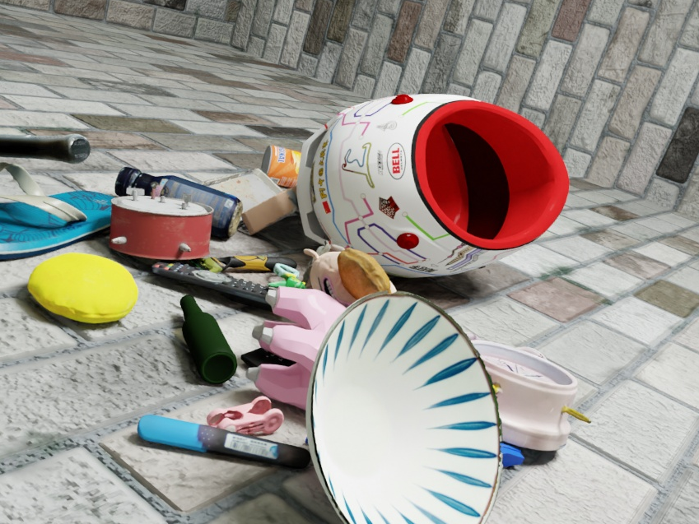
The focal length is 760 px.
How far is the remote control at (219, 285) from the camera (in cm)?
77.3
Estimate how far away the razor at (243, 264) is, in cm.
86.0
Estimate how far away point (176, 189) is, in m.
0.918
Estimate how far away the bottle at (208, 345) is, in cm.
65.3
